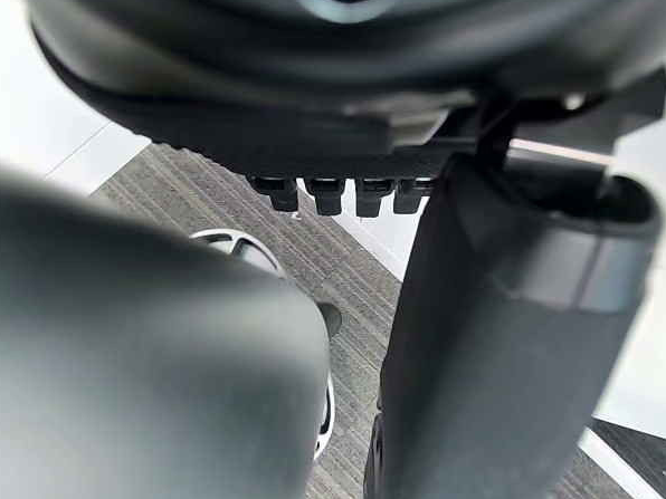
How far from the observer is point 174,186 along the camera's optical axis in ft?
2.213

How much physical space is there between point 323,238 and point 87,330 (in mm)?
569

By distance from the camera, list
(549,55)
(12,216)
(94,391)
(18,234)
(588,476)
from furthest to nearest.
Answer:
(588,476)
(12,216)
(18,234)
(94,391)
(549,55)

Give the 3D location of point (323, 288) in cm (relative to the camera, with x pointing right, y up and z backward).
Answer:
(-1.5, -7.2, -61.6)

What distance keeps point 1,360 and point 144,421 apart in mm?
27

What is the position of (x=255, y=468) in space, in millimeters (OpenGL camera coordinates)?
(-16, -46, -68)

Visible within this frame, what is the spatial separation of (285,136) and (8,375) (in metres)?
0.063

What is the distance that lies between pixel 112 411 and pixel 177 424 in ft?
0.038

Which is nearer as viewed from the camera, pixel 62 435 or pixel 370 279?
pixel 62 435

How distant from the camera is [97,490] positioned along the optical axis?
0.170 feet

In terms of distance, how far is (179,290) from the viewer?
0.106 metres

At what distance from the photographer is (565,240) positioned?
0.034 m

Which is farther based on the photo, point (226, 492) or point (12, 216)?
point (12, 216)

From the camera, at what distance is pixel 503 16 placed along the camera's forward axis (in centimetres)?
3.7

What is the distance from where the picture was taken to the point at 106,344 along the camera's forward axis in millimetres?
73

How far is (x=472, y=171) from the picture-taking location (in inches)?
1.78

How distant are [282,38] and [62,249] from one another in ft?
0.358

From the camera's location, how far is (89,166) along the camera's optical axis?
595mm

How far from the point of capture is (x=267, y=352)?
93 millimetres

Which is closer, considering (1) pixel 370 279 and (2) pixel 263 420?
(2) pixel 263 420

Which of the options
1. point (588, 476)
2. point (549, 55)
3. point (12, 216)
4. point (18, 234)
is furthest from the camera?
point (588, 476)

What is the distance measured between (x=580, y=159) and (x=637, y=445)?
67.7cm

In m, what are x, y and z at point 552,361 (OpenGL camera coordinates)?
(0.026, -0.013, -0.037)
